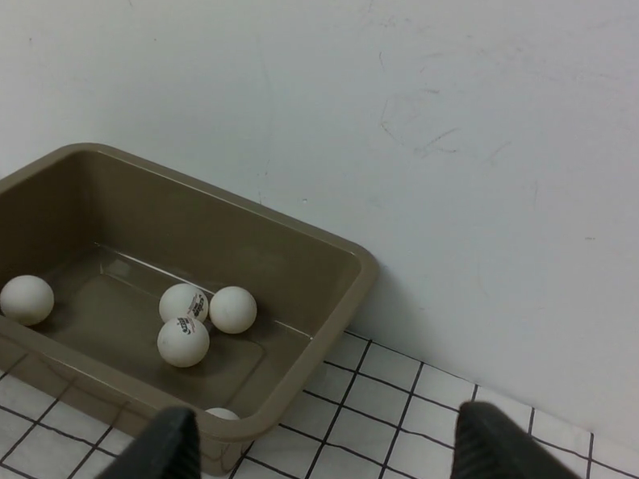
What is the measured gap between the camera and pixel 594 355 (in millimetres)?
552

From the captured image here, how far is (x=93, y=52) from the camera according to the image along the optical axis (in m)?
0.601

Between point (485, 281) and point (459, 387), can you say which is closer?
point (485, 281)

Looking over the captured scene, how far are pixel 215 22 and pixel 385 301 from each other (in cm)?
25.5

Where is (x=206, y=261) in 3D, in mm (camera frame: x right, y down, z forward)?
(-100, 20, 643)

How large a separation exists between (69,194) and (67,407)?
0.200 m

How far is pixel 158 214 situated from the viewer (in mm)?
638

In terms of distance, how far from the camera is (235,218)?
1.987 ft

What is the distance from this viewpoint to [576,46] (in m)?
0.447

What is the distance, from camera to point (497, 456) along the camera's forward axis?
0.095m

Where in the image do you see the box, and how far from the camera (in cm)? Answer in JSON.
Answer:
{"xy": [137, 160], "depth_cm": 62.9}

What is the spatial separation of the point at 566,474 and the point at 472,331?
1.656 ft

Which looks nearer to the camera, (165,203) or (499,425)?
(499,425)

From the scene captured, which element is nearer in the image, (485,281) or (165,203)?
(485,281)

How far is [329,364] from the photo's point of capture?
1.971ft

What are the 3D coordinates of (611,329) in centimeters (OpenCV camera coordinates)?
(21.2, 6.5, 53.4)

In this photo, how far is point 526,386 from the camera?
591mm

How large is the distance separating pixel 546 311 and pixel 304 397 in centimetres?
19.5

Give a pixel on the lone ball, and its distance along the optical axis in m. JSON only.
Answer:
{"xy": [27, 298], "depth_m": 0.565}
